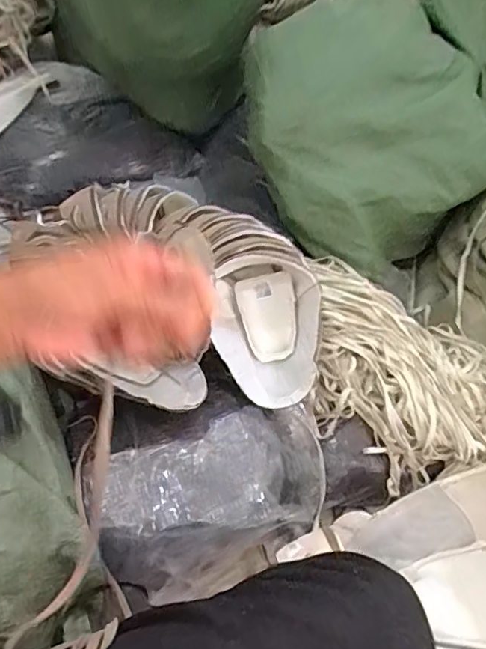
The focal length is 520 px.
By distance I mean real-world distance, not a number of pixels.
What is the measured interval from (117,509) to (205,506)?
0.111 m

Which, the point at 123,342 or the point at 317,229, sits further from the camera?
the point at 317,229

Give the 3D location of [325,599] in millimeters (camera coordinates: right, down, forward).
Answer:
(52, 172, 325)

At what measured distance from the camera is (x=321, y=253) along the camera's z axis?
3.110 feet

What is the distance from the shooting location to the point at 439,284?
1.048m

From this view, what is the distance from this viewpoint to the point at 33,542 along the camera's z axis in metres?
0.581

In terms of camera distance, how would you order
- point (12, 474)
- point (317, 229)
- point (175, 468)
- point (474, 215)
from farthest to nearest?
point (474, 215) > point (317, 229) > point (175, 468) > point (12, 474)

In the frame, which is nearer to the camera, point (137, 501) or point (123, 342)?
point (123, 342)

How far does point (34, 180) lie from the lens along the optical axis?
3.740 feet

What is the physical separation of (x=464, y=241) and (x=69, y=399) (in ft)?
2.522

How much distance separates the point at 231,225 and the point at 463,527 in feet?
1.810

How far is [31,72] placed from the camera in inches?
44.27

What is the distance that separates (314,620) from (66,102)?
121.4cm

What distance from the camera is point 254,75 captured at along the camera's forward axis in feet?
3.197

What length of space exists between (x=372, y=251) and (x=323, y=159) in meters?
0.189

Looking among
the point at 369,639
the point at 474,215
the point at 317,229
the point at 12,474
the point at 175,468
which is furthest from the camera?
the point at 474,215

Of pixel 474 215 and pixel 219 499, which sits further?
pixel 474 215

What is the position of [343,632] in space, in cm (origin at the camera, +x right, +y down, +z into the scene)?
(6.0, 18.3, 30.9)

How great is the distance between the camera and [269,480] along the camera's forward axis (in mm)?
719

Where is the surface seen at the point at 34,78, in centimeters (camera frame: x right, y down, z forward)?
(-45.6, -53.4, 113.1)

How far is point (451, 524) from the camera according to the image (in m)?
0.436

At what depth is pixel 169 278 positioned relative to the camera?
30.6 cm

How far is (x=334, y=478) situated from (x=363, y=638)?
0.493 metres
